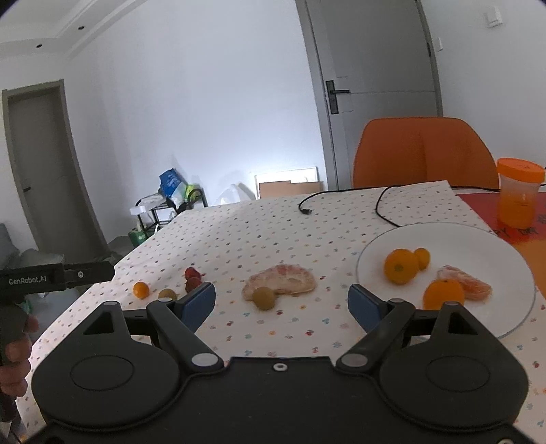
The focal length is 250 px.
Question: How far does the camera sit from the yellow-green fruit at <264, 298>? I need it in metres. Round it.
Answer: About 0.27 metres

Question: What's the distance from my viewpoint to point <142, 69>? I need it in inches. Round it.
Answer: About 65 inches

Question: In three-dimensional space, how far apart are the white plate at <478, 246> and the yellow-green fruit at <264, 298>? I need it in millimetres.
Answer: About 272 millimetres

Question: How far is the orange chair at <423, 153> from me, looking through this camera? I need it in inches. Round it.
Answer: About 27 inches

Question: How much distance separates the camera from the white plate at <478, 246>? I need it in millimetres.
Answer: About 250 millimetres

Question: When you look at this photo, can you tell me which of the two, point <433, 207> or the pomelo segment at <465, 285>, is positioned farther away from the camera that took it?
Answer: Point <433, 207>

